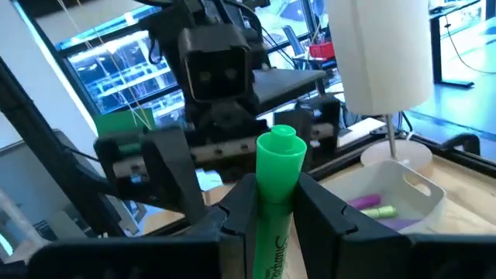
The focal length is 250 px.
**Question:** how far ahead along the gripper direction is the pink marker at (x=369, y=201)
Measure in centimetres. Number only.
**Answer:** 31.0

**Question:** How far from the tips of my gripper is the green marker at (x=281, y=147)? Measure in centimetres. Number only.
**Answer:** 2.6

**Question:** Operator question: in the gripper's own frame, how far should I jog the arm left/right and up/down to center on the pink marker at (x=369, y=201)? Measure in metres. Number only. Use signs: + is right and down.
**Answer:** +0.213, +0.222

